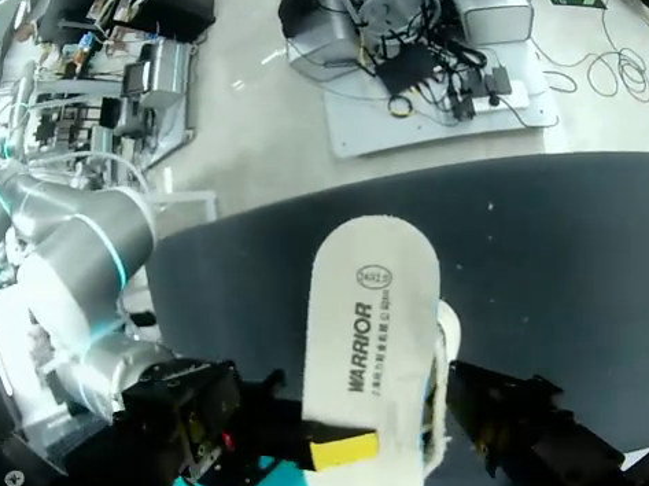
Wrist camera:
1. The point at column 465, row 466 is how far from the point at column 299, row 191?
A) 3.25 metres
B) 1.12 metres
C) 1.91 metres
B
2. The point at column 467, row 419 is how far from the point at column 181, row 242?
A) 0.51 metres
B) 0.36 metres
A
3. The point at column 386, row 435 is how far from the point at column 552, row 91?
A) 2.24 metres
B) 1.10 metres
C) 0.27 metres
D) 0.54 metres
B
4. I'm trying to figure out if the point at column 288, row 137 or the point at column 386, row 435 is closer to the camera. Which?
A) the point at column 288, row 137
B) the point at column 386, row 435
B
5. quick q: the point at column 552, row 91 farther from cam than the point at column 181, row 242?
A) No
B) Yes
B
6. I'd like the distance from the camera to the point at column 465, row 466.
A) 0.73 metres
B) 0.26 metres
C) 0.43 metres
D) 0.15 metres
B
